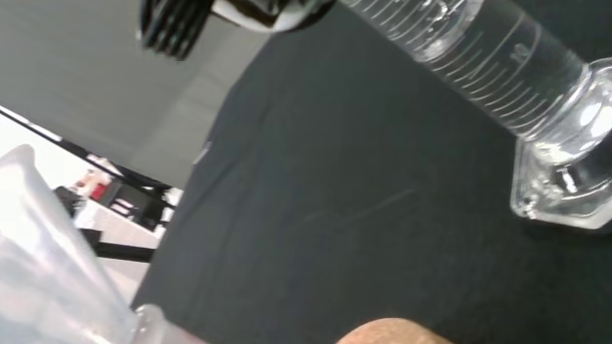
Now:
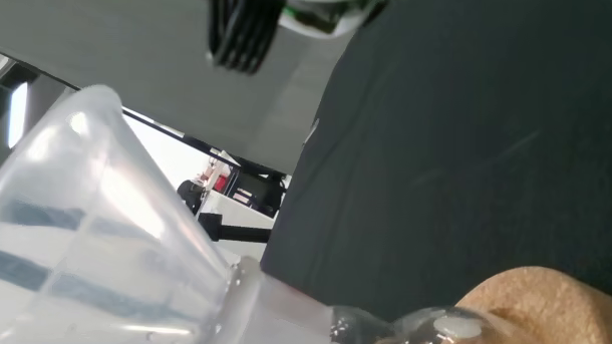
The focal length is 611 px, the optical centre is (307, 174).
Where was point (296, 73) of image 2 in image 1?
[190, 89]
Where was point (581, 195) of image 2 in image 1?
[443, 251]
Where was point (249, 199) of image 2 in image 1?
[129, 210]
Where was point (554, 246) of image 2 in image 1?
[418, 294]
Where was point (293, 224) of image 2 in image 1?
[178, 246]
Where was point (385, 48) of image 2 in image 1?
[282, 83]
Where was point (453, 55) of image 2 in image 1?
[345, 103]
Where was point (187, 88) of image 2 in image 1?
[71, 92]
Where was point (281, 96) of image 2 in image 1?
[172, 110]
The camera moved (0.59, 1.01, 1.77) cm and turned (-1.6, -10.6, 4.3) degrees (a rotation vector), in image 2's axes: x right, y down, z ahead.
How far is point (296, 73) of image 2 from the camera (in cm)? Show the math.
Match in image 1: (190, 89)
Lens distortion: small
Without the rotation = (190, 89) rotated by (1.6, 10.6, -4.3) degrees = (298, 78)
Disparity in y = 78 − 73 = 5 px, too small to triangulate
Estimated depth ≈ 173.5 cm
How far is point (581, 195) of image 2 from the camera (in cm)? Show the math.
Match in image 1: (443, 251)
Lens distortion: small
Without the rotation = (443, 251) rotated by (1.6, 10.6, -4.3) degrees = (573, 223)
Disparity in y = 223 − 195 = 28 px
Pixels from centre = 223 − 174 = 49 px
Depth = (focal length × move down − pixels from centre × move ahead) ÷ disparity = (611 × 1.01 − 49 × 1.77) ÷ 28 = (617.11 − 86.73) ÷ 28 = 530.38 ÷ 28 = 18.9 cm
